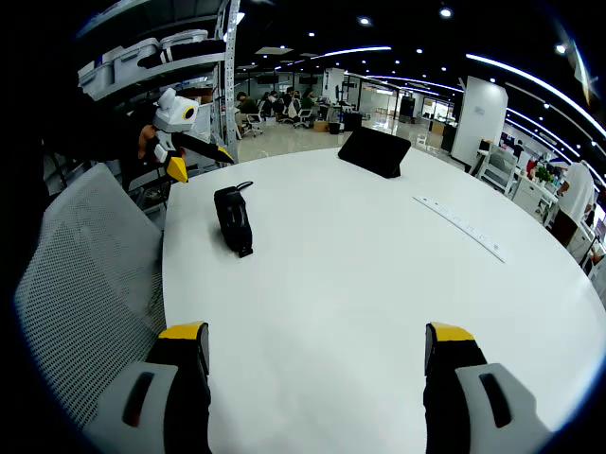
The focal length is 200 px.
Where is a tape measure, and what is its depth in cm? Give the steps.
Position in the image: (233, 219)
Edge pixels: (233, 186), (233, 251)
Size in the image = 251 - 186 = 65 px
Real size ≈ 10.3 cm
Distance from the camera = focal length · real size / size in the image = 200 · 10.3 / 65 = 31.7 cm
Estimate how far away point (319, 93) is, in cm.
535.3
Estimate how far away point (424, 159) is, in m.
0.816
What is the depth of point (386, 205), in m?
0.434
